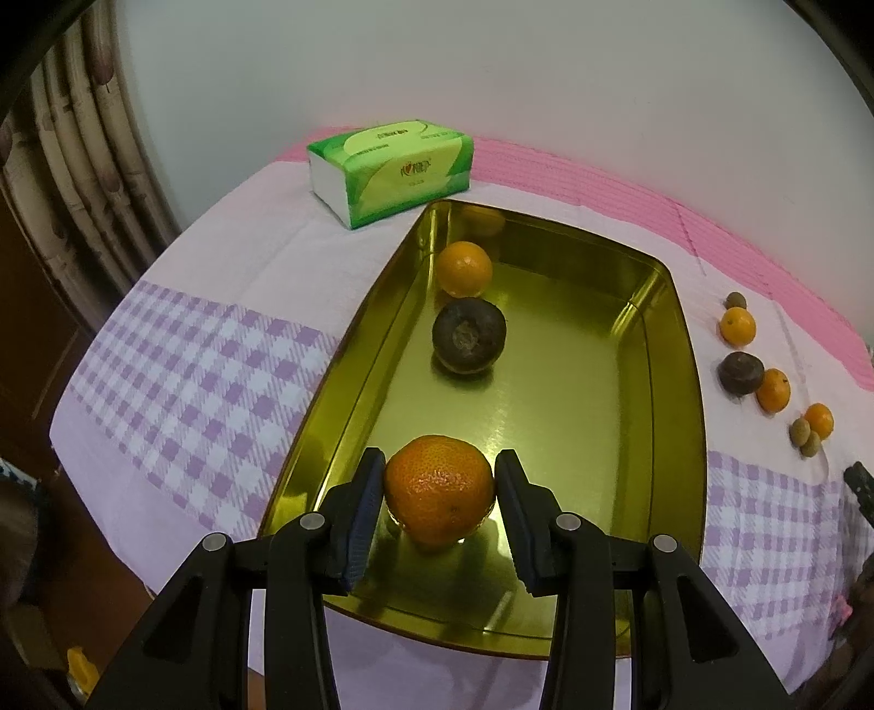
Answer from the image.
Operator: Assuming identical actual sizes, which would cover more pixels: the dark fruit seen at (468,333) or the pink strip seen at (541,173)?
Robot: the dark fruit
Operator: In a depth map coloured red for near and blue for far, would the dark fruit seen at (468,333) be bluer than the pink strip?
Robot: no
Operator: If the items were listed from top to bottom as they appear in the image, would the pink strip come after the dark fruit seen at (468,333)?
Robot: no
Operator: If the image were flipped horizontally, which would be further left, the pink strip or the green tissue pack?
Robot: the pink strip
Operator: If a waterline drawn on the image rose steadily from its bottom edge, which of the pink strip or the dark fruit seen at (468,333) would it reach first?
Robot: the dark fruit
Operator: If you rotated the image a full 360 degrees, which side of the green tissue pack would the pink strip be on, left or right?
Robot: right
